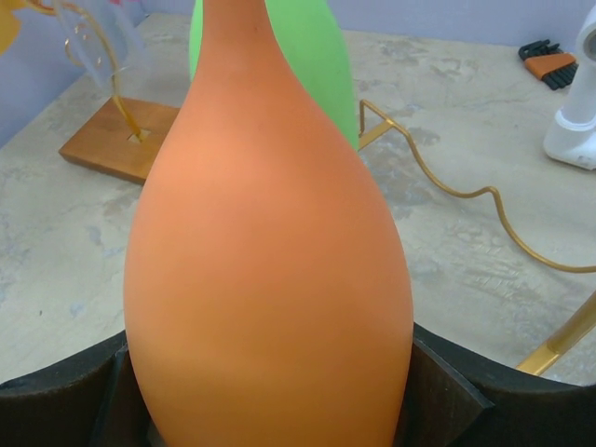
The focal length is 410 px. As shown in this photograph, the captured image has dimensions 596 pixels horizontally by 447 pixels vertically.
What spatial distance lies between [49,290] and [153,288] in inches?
17.09

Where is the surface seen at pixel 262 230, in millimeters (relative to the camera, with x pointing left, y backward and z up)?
(6, -66, -1)

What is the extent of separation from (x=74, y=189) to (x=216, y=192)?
20.66 inches

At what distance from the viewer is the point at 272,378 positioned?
0.07 metres

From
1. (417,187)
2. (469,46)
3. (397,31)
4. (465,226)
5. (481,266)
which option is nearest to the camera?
(481,266)

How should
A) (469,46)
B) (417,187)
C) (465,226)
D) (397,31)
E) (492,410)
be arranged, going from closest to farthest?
1. (492,410)
2. (465,226)
3. (417,187)
4. (469,46)
5. (397,31)

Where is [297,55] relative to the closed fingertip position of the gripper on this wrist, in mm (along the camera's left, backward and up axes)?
(-8, -15, 96)

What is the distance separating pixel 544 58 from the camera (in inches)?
18.73

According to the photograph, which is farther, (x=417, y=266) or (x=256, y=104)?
(x=417, y=266)

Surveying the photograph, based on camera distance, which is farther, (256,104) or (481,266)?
(481,266)

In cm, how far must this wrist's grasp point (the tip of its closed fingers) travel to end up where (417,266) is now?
24.6

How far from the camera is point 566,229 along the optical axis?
14.19 inches

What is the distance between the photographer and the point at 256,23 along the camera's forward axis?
6.7cm

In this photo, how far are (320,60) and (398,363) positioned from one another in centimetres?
13.0

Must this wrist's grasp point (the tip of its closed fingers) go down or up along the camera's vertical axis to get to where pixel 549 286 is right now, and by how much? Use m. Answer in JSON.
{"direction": "down", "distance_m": 0.023}

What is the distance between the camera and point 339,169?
73mm

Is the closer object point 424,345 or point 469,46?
point 424,345

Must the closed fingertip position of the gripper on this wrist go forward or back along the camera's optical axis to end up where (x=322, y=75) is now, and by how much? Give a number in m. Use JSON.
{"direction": "forward", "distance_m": 0.026}

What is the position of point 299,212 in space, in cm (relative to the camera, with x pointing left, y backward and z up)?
(0.0, -6.7, 0.2)

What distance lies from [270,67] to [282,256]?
0.03 metres

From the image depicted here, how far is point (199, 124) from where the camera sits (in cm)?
6.9

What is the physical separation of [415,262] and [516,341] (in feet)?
0.33

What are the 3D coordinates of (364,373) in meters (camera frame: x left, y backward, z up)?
(-0.012, -0.076, -0.028)

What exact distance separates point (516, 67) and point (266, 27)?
1.710 ft

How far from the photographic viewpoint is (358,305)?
72mm

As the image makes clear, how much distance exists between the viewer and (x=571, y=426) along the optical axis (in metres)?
0.05

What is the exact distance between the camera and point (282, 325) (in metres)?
0.07
